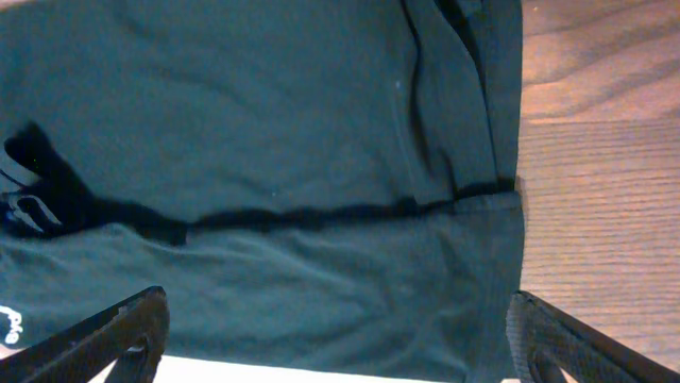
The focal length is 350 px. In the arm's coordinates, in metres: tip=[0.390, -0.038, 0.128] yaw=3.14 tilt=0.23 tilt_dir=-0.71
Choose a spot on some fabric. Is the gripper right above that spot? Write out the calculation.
Fabric: pixel (230, 111)
Going straight down, the gripper lands at: (375, 187)
Error right in the image ~ -0.099 m
Error up in the image ~ 0.047 m
Image right, in the arm's axes = (cos(yaw), sin(yaw)) = (cos(3.14), sin(3.14)) = (-1.000, 0.002)
Image up, in the arm's axes = (-sin(yaw), cos(yaw)) = (-0.002, -1.000)
Move = error right * image right + error up * image up = -0.099 * (-1.000, 0.002) + 0.047 * (-0.002, -1.000) = (0.099, -0.047) m
New position = tip + move = (0.390, -0.038) + (0.099, -0.047) = (0.489, -0.085) m
Distance to move = sqrt(0.099**2 + (-0.047)**2) = 0.110 m
Lined up (within 0.02 m)? 0.110 >= 0.02, so no
